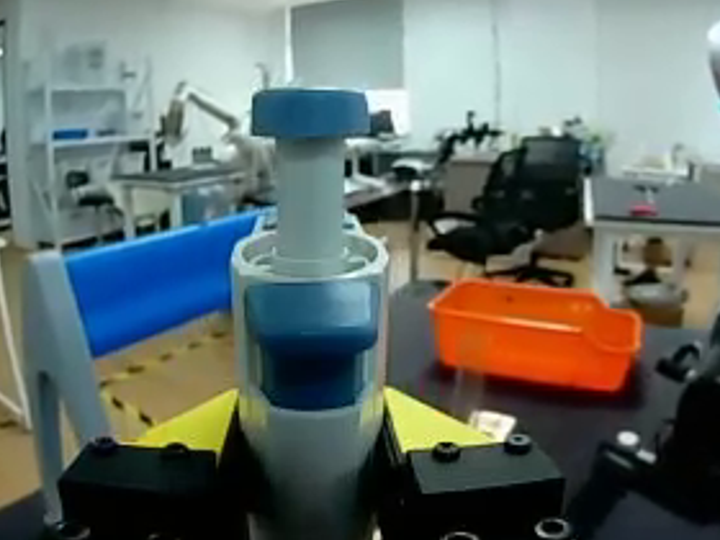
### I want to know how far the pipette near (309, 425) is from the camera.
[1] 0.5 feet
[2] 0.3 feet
2

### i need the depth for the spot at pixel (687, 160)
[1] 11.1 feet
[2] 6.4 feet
1

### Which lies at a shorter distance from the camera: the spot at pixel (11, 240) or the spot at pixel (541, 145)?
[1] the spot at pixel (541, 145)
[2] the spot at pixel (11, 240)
1

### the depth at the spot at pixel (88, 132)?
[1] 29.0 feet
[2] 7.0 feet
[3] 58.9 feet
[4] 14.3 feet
4

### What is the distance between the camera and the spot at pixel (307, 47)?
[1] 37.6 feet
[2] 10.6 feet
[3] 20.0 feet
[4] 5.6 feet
3

